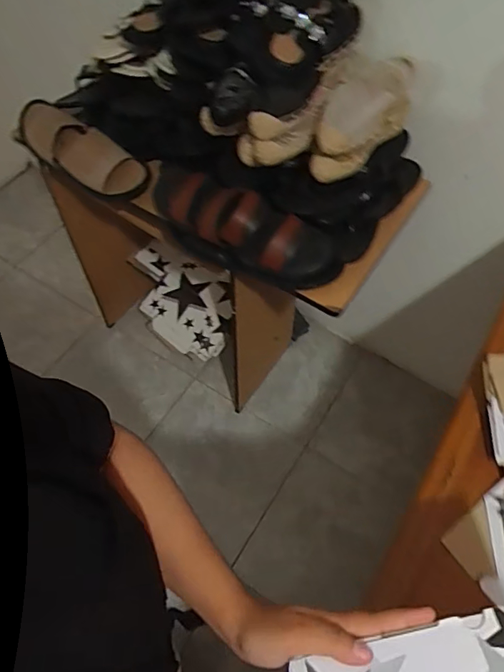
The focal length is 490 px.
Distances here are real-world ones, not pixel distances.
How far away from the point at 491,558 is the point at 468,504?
0.217 feet

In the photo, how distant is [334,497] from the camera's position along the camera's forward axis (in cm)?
140.3

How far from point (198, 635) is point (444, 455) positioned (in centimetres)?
92.1

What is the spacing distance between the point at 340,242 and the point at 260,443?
0.797 metres

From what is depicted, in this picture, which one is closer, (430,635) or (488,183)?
(430,635)

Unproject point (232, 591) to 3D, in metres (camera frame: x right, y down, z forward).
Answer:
(-0.016, 0.203, 0.394)

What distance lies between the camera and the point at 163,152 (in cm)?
101.6

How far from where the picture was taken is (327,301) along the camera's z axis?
2.763 feet

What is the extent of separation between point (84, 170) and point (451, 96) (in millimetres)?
707

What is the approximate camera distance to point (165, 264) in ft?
4.931

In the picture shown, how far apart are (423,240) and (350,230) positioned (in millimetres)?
338

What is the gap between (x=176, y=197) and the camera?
90.2 cm

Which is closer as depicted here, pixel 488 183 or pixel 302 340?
pixel 488 183

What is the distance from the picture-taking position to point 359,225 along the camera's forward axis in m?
0.896

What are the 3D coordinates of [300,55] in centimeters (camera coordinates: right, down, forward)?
(7.6, -43.7, 76.9)

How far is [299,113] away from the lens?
80.0 cm

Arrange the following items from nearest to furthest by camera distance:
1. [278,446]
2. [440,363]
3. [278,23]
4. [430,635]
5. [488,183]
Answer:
[430,635] → [278,23] → [488,183] → [278,446] → [440,363]

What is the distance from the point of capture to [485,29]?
1.299 m

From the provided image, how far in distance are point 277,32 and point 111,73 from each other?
1.408 feet

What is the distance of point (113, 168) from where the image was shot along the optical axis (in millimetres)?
943

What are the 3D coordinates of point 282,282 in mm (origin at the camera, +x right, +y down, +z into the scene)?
(53, -92, 857)

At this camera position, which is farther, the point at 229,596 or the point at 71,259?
the point at 71,259

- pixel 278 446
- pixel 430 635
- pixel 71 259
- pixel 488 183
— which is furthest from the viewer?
pixel 71 259
